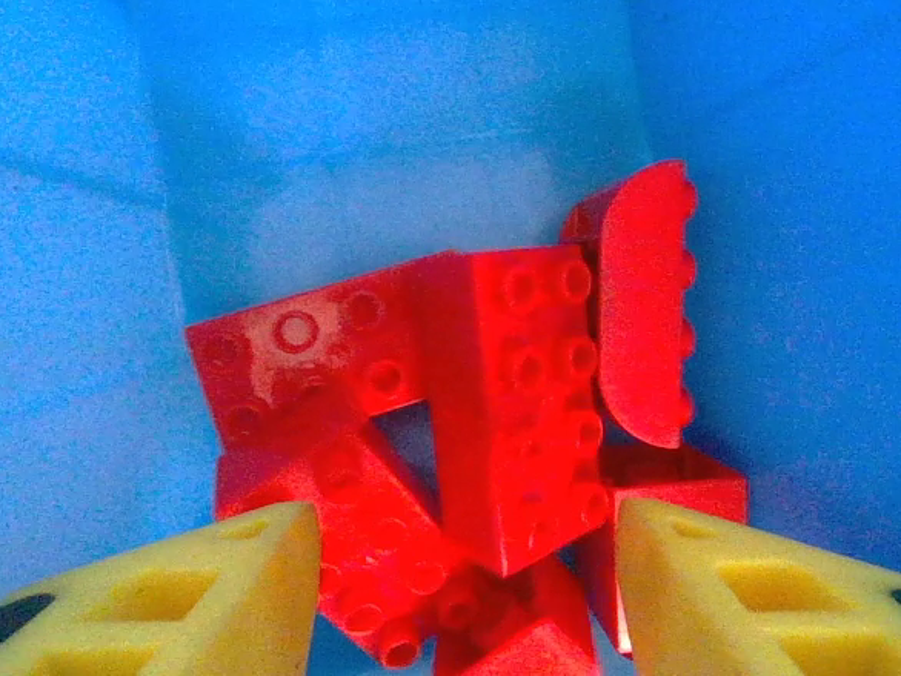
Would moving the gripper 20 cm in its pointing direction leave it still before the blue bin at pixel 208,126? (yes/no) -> no
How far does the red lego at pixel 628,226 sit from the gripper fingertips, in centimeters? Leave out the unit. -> 7.3
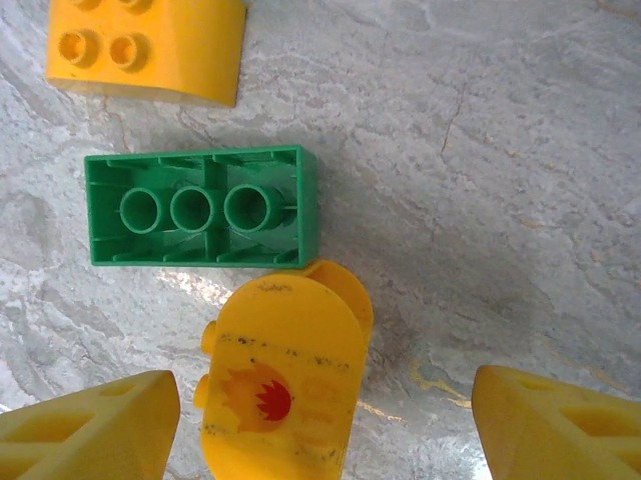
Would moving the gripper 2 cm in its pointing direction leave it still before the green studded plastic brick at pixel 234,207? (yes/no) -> yes
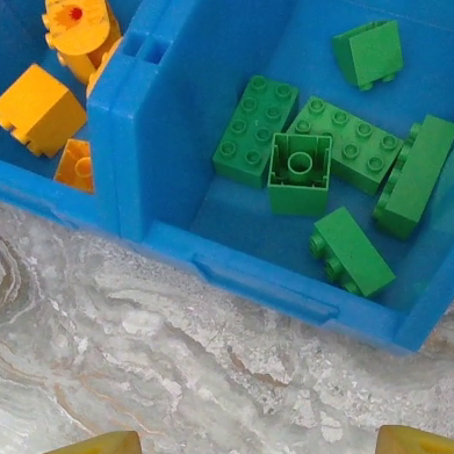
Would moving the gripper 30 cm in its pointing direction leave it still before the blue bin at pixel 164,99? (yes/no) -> no
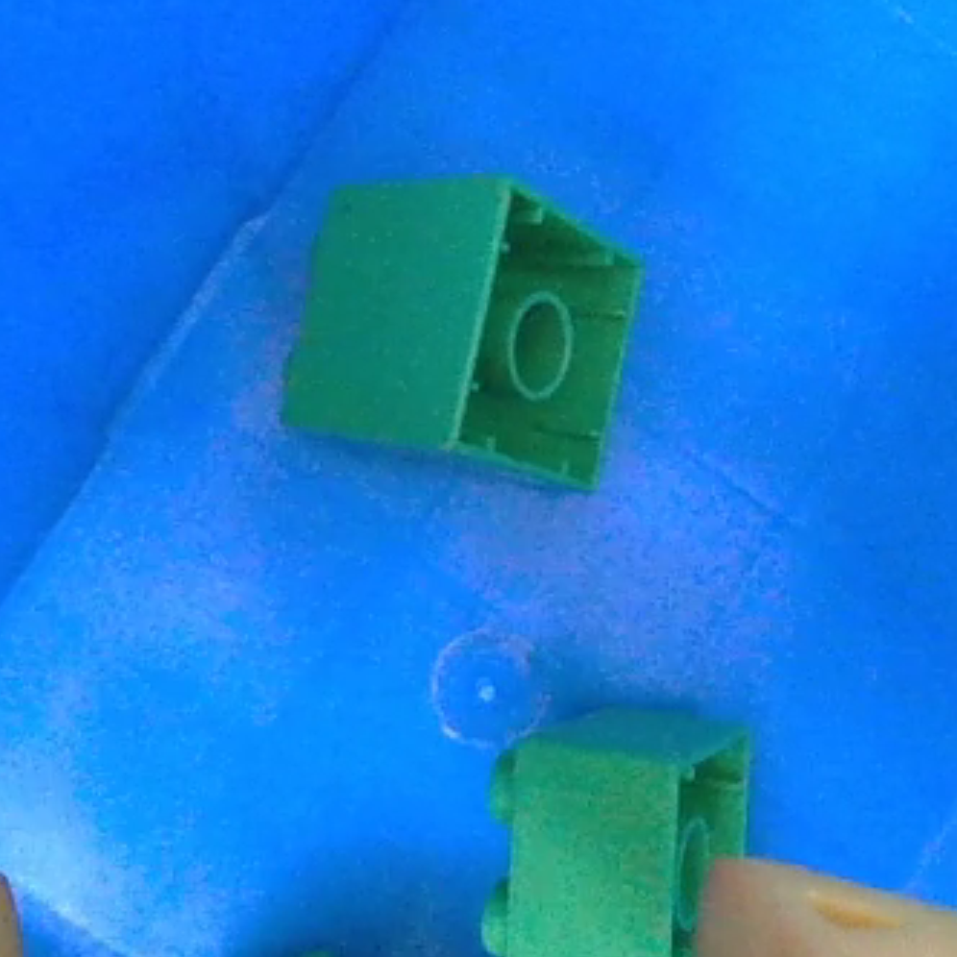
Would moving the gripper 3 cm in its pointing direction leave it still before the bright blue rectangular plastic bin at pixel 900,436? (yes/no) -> yes
